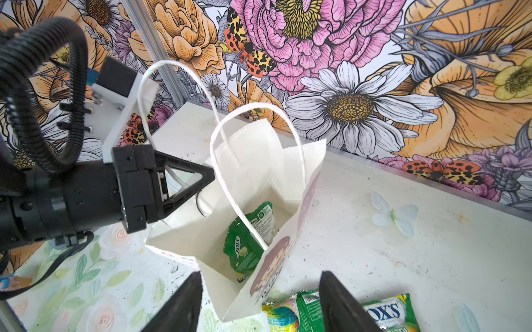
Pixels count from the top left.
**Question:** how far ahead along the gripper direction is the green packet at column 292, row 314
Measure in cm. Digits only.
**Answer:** 13.3

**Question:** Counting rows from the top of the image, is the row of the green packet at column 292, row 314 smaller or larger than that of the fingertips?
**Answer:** larger

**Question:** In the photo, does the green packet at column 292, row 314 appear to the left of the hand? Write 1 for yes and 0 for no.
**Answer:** 0

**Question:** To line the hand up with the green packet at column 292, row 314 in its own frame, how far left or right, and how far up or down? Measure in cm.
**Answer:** 5.5 right, then 27.4 down

